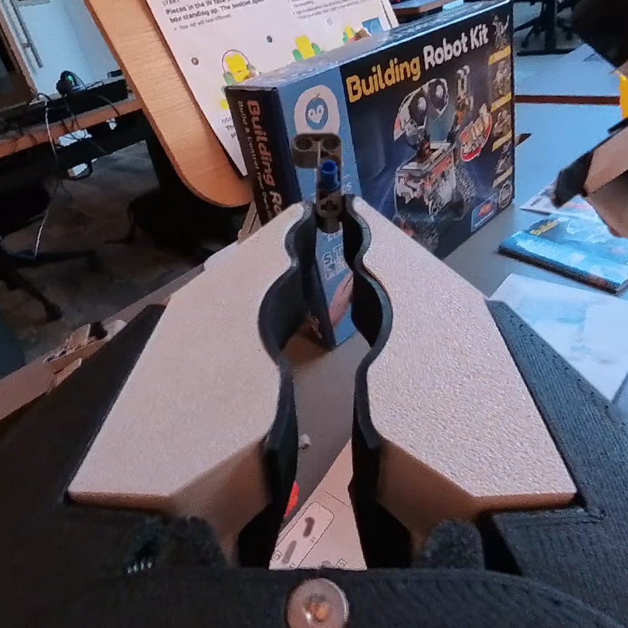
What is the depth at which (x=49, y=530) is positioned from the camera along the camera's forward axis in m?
0.066

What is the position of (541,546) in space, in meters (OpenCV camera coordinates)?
(0.026, 0.026, 0.062)

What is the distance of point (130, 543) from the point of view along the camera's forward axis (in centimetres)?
6.4

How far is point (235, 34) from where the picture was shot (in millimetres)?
432

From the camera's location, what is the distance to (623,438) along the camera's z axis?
7.2cm

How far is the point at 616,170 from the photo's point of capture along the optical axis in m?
0.237

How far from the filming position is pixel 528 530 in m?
0.063

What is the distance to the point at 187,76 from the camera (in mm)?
407

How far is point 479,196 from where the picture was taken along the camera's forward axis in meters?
0.538

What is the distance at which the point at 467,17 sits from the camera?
1.424ft
